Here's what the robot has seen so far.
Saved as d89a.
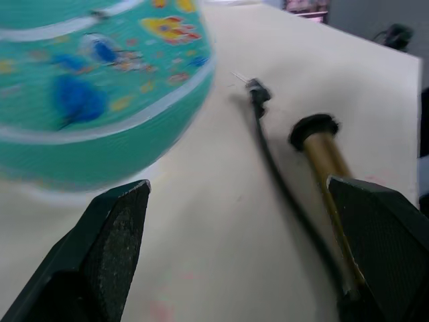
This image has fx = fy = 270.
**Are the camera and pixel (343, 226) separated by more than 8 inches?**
No

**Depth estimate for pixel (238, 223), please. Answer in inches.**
7.2 inches

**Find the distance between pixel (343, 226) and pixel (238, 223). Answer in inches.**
3.8 inches

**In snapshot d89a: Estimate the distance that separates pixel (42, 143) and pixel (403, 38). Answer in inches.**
36.4 inches

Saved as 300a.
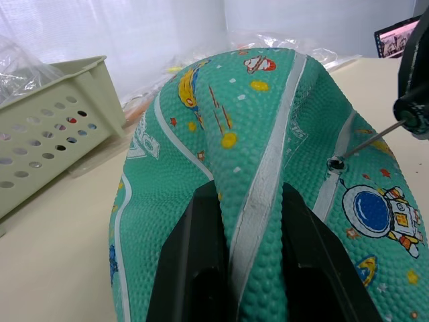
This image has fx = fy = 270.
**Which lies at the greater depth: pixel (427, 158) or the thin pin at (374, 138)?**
Pixel (427, 158)

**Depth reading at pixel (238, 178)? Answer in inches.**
2.7 inches

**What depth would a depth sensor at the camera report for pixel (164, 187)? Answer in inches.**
4.9 inches

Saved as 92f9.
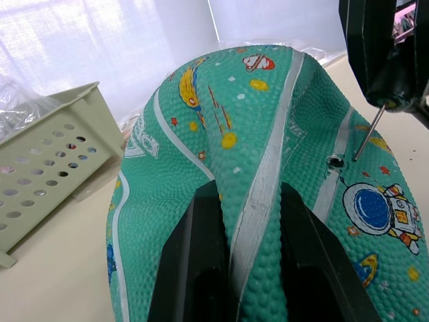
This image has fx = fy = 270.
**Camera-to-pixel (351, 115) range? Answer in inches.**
5.2 inches

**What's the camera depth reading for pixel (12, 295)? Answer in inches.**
10.0 inches

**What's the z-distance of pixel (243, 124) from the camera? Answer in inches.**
3.0 inches

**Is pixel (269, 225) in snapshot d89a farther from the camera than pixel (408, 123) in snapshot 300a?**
Yes

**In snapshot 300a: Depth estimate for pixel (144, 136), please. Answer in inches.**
5.7 inches

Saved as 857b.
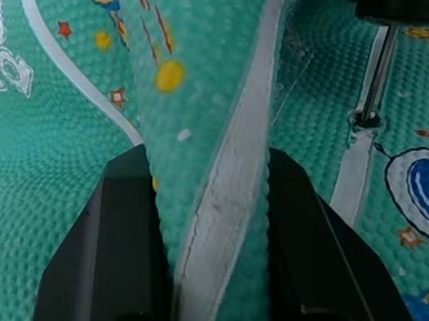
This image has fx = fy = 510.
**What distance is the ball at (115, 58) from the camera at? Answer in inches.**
4.2 inches

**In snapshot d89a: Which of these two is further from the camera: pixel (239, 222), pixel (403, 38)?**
Pixel (403, 38)

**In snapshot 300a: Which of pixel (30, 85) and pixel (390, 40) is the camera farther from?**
Pixel (390, 40)

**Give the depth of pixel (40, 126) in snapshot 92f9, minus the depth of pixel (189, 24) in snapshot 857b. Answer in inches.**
9.7 inches

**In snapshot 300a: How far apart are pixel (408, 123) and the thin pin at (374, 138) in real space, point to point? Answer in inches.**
1.2 inches

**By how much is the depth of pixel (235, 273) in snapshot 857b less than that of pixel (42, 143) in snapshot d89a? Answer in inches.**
1.4 inches

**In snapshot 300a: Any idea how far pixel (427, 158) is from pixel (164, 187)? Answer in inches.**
10.6 inches

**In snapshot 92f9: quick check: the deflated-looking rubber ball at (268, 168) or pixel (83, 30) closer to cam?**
The deflated-looking rubber ball at (268, 168)

